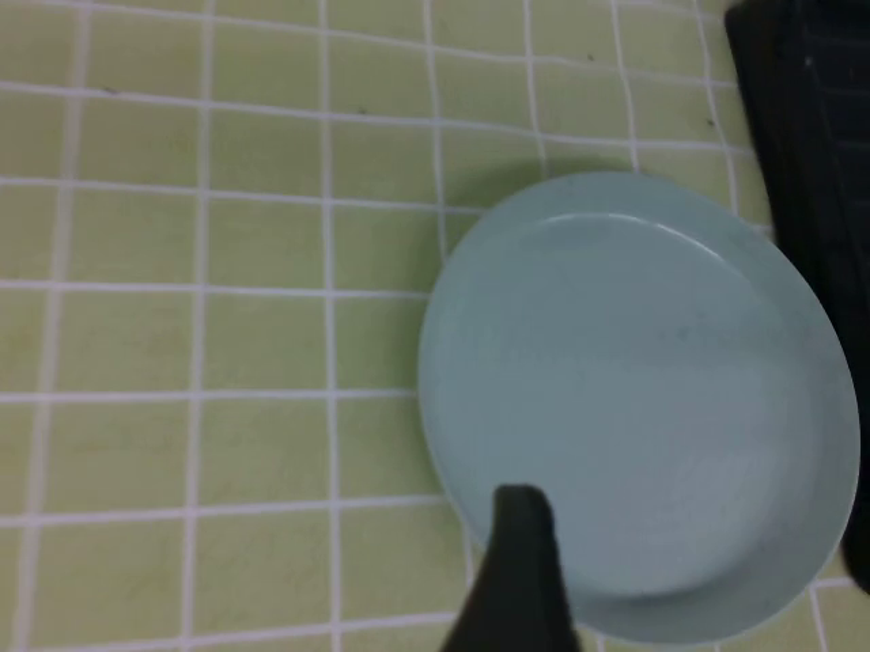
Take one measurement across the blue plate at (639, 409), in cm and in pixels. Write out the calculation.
True span ≈ 19.8 cm
Edges: (451, 255), (831, 555)
Apparent span = √((831 - 451)² + (555 - 255)²) = 484 px
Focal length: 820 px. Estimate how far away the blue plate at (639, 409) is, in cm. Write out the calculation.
Depth = focal length · true span / apparent span = 820 · 19.8 / 484 = 33.5 cm
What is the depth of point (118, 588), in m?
0.28
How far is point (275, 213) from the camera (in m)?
0.35
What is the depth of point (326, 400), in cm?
32.3
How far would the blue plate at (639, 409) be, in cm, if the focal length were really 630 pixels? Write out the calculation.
Depth = focal length · true span / apparent span = 630 · 19.8 / 484 = 25.8 cm
